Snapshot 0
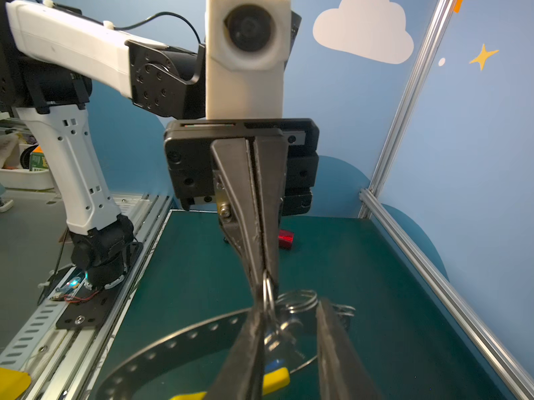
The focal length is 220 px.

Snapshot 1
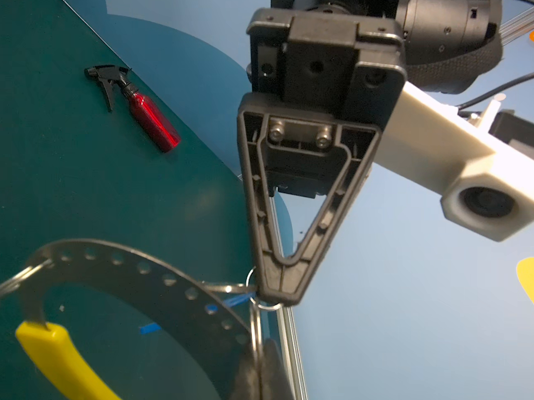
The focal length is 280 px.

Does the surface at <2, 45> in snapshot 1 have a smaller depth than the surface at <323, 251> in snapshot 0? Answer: Yes
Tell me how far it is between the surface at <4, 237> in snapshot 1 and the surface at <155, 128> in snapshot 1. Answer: 12.9 inches
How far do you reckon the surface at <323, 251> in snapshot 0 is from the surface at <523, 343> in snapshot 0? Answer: 17.0 inches
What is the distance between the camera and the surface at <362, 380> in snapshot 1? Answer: 21.2 inches
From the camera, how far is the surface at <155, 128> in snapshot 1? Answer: 21.8 inches
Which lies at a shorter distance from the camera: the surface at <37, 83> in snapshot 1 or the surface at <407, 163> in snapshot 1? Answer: The surface at <407, 163> in snapshot 1
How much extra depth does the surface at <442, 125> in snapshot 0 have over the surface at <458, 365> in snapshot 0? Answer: 4.3 inches
